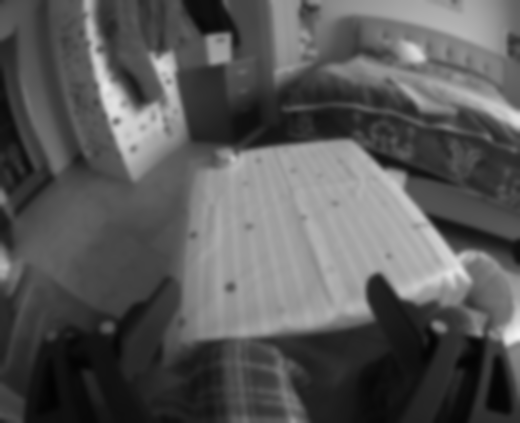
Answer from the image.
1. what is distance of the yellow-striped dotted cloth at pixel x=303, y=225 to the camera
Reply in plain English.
The depth of the yellow-striped dotted cloth at pixel x=303, y=225 is 36.6 cm.
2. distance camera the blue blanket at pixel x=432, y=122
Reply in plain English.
The distance from the camera to the blue blanket at pixel x=432, y=122 comes out to 49.4 cm.
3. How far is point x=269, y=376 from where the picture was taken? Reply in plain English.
Looking through the camera, point x=269, y=376 is about 18.9 cm away.
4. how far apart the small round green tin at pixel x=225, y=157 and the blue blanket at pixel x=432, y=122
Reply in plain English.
The distance of the small round green tin at pixel x=225, y=157 from the blue blanket at pixel x=432, y=122 is about 59.5 cm.
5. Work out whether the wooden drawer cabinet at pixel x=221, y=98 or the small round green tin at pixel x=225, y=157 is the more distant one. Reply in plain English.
Of the wooden drawer cabinet at pixel x=221, y=98 and the small round green tin at pixel x=225, y=157, the one farther from the camera is the wooden drawer cabinet.
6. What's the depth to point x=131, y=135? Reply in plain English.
Point x=131, y=135 appears at a camera distance of 123.8 cm.
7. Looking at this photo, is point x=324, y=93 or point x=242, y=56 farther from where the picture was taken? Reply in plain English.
Seen from the camera, of point x=324, y=93 and point x=242, y=56 the further one is point x=242, y=56.
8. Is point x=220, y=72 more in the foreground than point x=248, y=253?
No.
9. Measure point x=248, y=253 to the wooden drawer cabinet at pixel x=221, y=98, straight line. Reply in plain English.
Between point x=248, y=253 and the wooden drawer cabinet at pixel x=221, y=98, the distance is 131.7 cm.
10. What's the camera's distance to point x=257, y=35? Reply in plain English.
The estimated depth of point x=257, y=35 from the camera is 128.2 cm.
